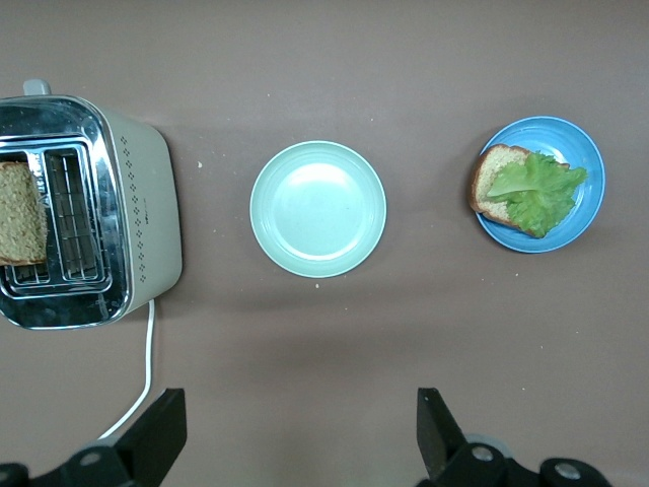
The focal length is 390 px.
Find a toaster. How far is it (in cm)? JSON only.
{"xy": [99, 164], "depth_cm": 40.5}
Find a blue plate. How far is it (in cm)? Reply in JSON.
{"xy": [553, 136], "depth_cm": 57.5}
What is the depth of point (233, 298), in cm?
61.0
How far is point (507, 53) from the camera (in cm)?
56.5
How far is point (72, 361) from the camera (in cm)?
62.0
